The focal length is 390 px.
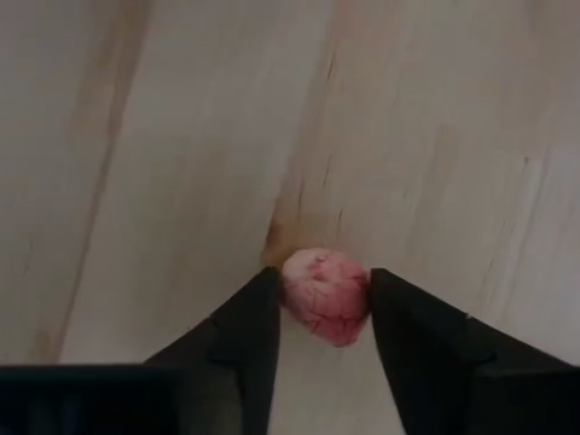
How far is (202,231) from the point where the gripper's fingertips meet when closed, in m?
0.04

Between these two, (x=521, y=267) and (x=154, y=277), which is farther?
(x=521, y=267)

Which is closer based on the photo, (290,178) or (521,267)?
(290,178)

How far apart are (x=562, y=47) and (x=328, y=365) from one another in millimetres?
152

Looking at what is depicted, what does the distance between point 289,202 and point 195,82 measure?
0.147ft

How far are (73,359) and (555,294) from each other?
18.1 cm

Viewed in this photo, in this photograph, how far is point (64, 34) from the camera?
0.329 feet

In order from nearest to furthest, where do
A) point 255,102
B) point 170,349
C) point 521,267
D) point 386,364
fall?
point 170,349 → point 386,364 → point 255,102 → point 521,267

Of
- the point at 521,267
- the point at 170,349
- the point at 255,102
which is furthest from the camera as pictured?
the point at 521,267

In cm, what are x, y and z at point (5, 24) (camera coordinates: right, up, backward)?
(-7.1, 4.8, -9.6)

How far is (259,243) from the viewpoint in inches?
4.77

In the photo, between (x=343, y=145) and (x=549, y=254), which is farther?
(x=549, y=254)

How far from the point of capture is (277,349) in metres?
0.10

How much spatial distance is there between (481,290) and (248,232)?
95 millimetres

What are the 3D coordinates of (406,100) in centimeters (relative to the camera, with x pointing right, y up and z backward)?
(4.0, 4.0, -13.4)

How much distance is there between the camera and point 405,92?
133mm

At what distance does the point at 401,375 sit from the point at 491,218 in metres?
0.09

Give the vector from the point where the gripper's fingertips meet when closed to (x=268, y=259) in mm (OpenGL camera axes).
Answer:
(-16, 7, -13)

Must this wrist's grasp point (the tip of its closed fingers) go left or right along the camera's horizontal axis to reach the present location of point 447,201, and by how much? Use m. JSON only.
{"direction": "right", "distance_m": 0.048}

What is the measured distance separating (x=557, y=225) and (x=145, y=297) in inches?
6.32

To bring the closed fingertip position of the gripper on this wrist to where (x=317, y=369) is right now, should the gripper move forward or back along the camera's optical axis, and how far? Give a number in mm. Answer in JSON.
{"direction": "forward", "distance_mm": 22}

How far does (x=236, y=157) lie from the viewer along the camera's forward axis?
117mm

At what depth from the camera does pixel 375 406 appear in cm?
14.0

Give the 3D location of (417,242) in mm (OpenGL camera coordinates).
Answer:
(46, -9, -140)

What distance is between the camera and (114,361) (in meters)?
0.11

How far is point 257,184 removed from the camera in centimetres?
12.0

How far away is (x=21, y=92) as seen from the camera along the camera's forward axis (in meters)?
0.10
